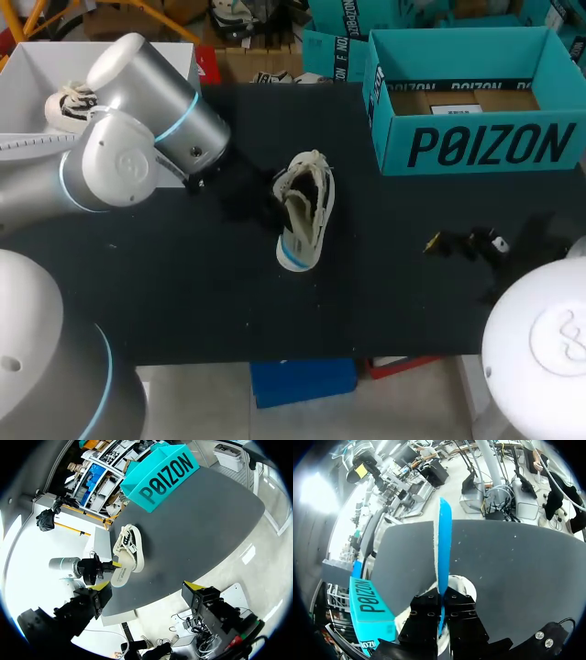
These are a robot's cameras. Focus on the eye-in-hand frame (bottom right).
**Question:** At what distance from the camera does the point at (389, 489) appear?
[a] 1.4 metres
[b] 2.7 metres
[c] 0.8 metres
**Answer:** b

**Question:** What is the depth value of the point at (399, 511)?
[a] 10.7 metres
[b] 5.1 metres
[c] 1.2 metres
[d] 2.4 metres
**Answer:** d

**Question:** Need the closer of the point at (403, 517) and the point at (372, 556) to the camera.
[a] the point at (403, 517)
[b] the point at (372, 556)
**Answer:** b

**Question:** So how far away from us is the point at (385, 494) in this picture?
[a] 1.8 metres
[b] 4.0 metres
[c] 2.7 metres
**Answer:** c

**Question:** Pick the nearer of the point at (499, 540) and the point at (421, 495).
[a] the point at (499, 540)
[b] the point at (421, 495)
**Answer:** a

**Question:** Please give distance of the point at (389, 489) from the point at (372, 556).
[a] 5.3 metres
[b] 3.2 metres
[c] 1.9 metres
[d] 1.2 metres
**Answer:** b

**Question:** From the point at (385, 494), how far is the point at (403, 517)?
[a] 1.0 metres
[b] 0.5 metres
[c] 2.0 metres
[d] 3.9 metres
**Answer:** c

